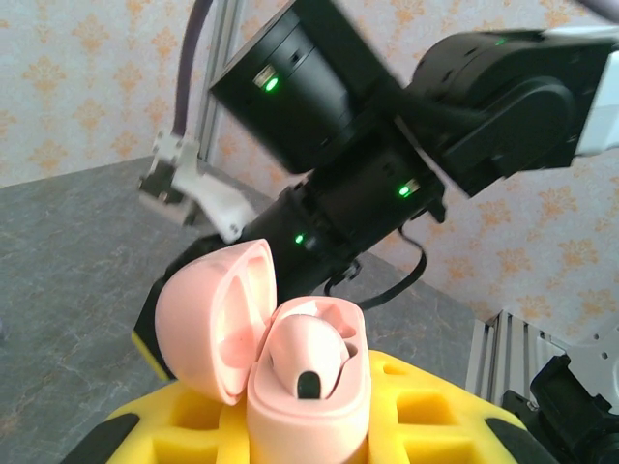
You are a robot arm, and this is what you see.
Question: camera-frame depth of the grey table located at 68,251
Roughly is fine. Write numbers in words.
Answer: forty-nine centimetres

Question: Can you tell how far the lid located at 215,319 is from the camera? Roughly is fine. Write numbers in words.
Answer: six centimetres

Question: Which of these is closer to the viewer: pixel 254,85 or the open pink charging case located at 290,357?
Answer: the open pink charging case located at 290,357

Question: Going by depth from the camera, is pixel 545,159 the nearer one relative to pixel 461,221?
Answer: yes

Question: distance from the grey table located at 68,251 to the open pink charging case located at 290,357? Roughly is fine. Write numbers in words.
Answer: fifty-three centimetres

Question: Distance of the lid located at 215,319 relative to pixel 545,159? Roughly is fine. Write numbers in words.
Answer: nineteen centimetres

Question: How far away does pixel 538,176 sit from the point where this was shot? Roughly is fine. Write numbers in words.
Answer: sixty-one centimetres

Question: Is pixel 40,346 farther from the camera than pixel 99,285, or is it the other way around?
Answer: pixel 99,285

